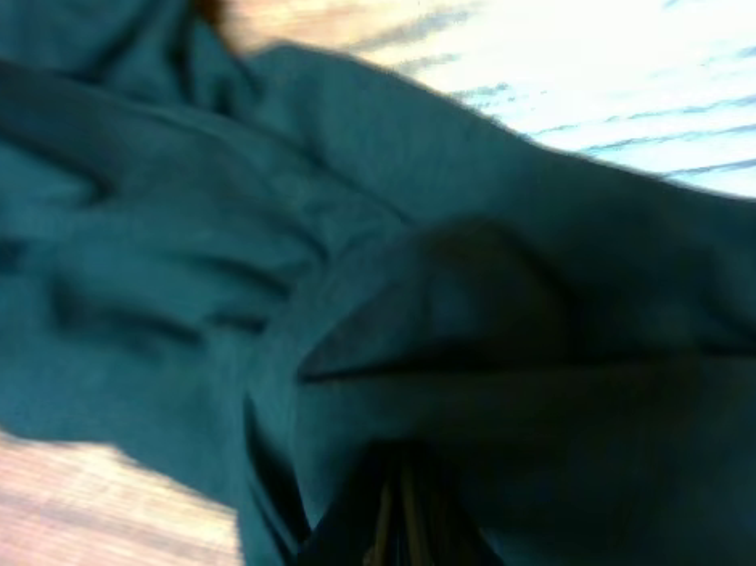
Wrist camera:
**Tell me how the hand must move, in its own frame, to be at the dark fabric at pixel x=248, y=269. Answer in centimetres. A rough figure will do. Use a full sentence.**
To bring the fingertips to the dark fabric at pixel x=248, y=269, the gripper must move 5 cm left, 0 cm up and 9 cm forward.

